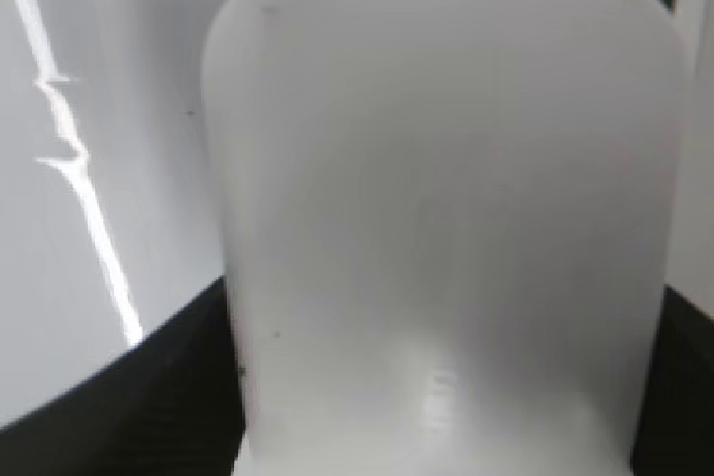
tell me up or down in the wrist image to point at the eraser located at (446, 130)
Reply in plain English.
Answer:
To aim directly at the eraser located at (446, 130), the end effector must shift, in its own camera frame, up.
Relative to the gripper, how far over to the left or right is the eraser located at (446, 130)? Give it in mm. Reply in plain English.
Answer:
The lateral shift required before the jaws line up with the eraser located at (446, 130) is 2 millimeters to the right.
